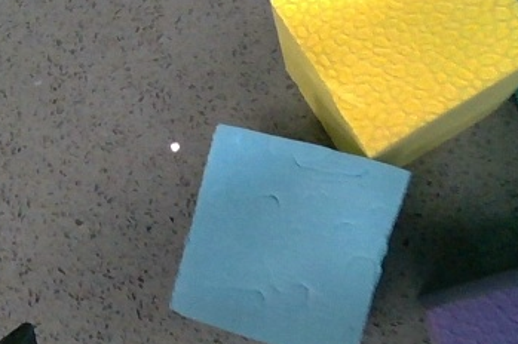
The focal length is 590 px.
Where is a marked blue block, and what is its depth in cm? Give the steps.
Location: (294, 220)
Opposite edges: (257, 340), (314, 145)
Span in the image = sqrt((314 - 257)**2 + (340 - 145)**2) = 203 px
Real span ~ 6.0 cm
Distance = focal length * real span / span in the image = 590 * 6.0 / 203 = 17.4 cm
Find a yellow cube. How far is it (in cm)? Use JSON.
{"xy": [405, 39], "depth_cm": 16.7}
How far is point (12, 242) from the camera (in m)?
0.253
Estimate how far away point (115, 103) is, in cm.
25.2
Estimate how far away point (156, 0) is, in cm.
25.4
